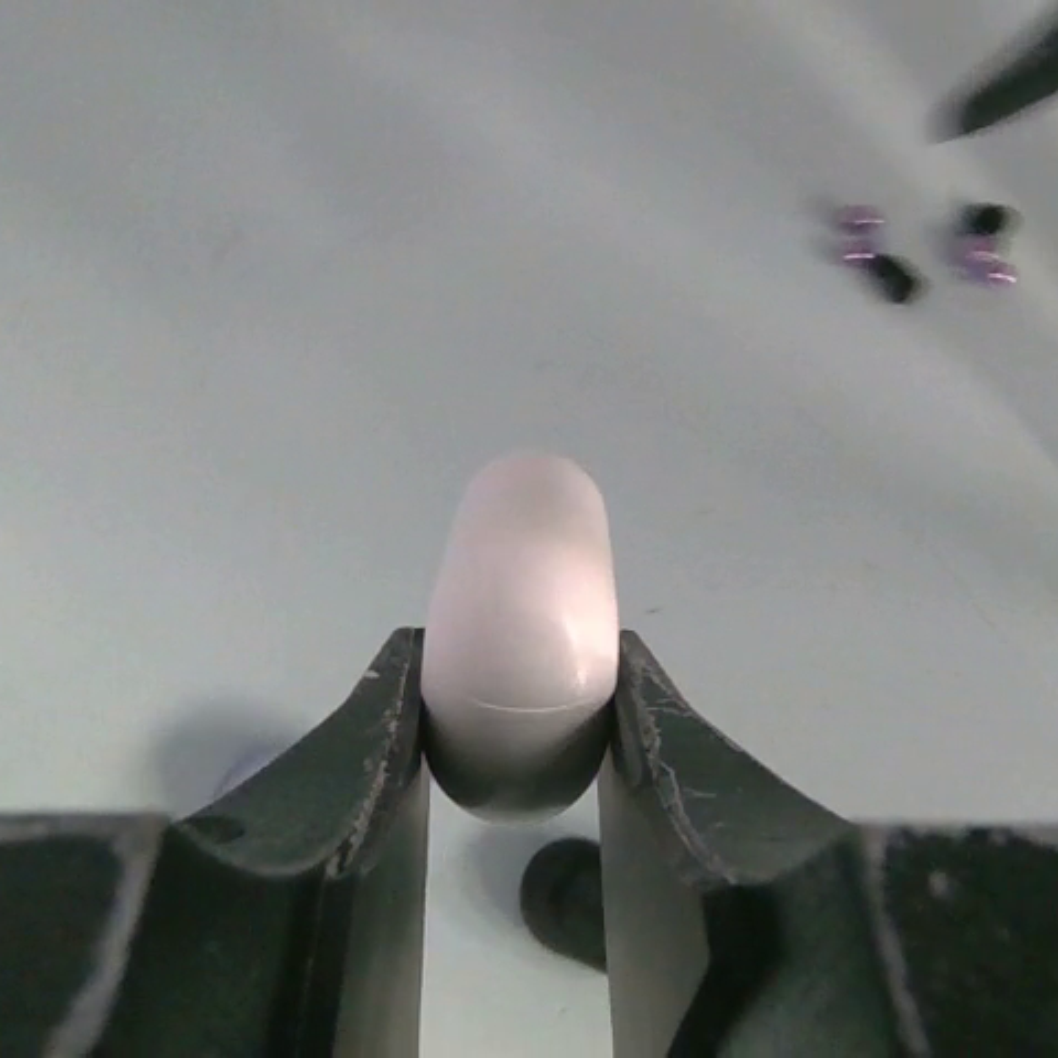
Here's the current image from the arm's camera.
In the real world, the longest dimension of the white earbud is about 0.05 m.
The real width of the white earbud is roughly 0.02 m.
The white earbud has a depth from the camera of 0.11 m.
